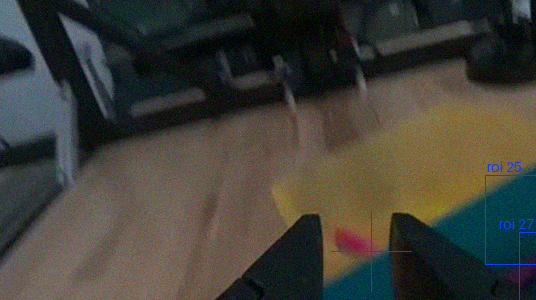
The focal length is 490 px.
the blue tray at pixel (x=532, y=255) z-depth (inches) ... 12.4
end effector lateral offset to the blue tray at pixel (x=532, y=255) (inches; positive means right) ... 5.3
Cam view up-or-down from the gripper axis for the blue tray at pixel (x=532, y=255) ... down
